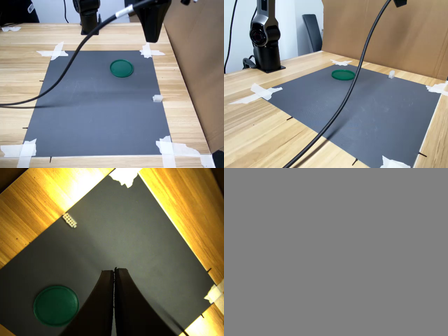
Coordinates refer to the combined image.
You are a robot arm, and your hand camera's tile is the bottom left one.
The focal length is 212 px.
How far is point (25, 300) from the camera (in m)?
0.372
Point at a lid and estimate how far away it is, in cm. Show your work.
Pixel: (56, 305)
Opposite edges: (33, 305), (78, 305)
Apparent size = 78 − 33 = 45 px
True size ≈ 7.7 cm
Distance from the camera = focal length × true size ÷ apparent size = 212 × 7.7 ÷ 45 = 36.3 cm
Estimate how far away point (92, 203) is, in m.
0.370
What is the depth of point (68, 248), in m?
0.376
